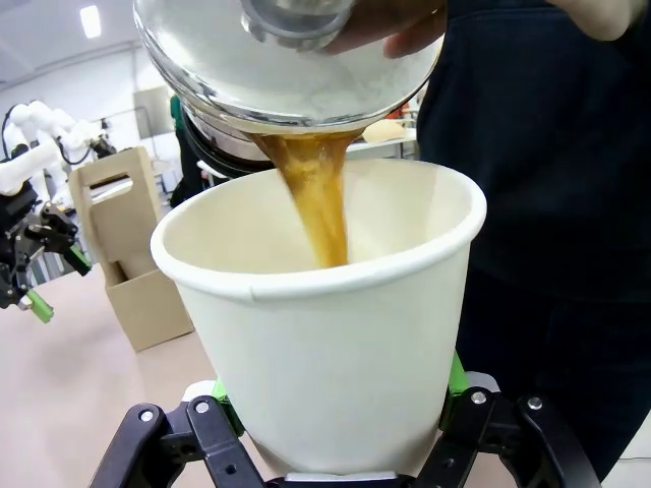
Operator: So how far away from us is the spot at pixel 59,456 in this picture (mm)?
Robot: 248
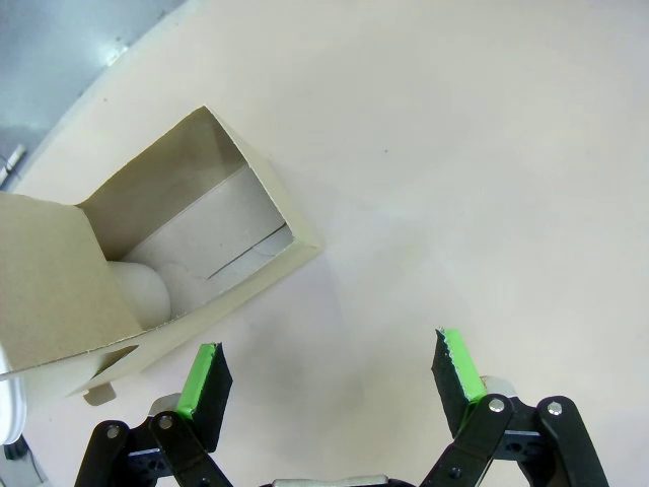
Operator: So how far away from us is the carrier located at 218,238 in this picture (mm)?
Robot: 260
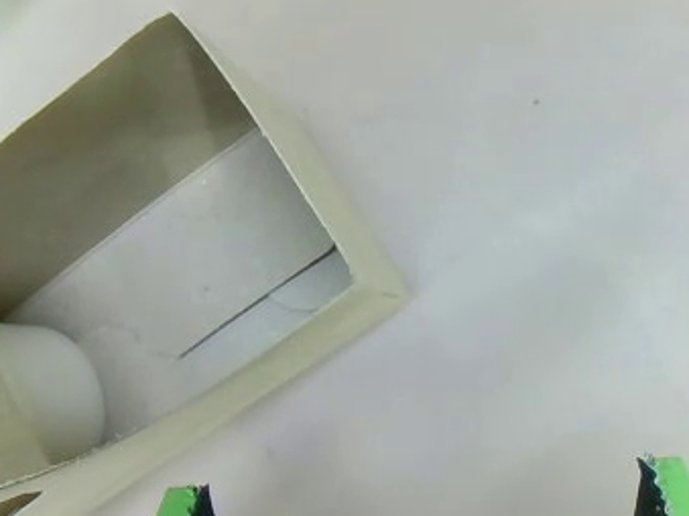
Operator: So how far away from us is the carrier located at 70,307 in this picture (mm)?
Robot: 278
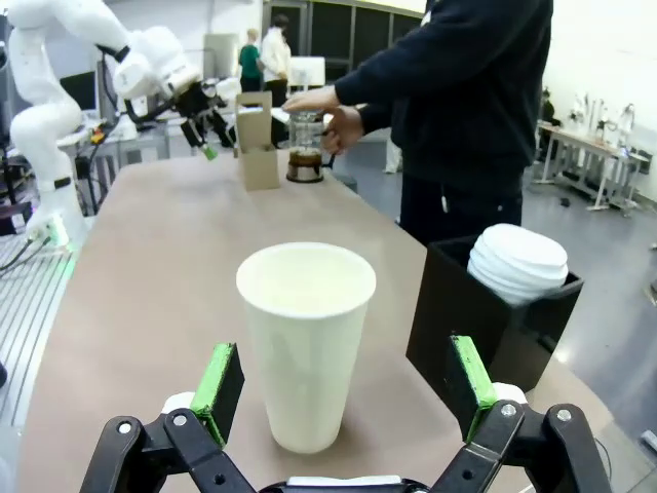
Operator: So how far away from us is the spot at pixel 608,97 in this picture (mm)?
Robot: 4665
